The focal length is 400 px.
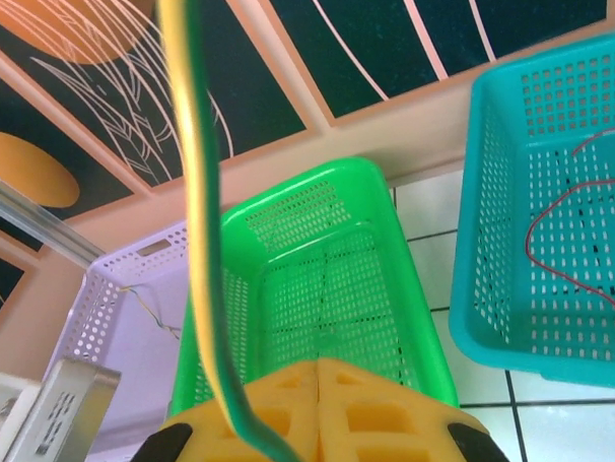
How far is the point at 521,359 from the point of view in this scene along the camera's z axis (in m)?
0.265

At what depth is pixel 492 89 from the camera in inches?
17.86

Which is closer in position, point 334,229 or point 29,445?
point 29,445

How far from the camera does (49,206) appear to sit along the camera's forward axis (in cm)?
76.8

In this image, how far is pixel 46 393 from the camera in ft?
0.464

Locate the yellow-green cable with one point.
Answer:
[193, 189]

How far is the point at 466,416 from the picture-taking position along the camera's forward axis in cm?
6.5

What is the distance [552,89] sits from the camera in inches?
17.36

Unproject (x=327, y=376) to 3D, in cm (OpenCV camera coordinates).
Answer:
(0.4, 2.9, 8.0)

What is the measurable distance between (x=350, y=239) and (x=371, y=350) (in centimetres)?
16.4

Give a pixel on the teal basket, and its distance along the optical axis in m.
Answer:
[492, 189], 0.404 m

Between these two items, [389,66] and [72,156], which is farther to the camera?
[72,156]

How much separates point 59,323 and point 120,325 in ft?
0.644

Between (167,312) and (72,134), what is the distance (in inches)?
12.29

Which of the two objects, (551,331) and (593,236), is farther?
(593,236)

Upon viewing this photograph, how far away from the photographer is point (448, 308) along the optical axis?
424mm

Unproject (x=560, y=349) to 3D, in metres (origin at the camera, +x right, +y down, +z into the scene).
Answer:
(0.223, 0.105, 0.348)

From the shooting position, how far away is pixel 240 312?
0.528m

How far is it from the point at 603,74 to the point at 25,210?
0.921 m

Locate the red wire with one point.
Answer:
[529, 244]
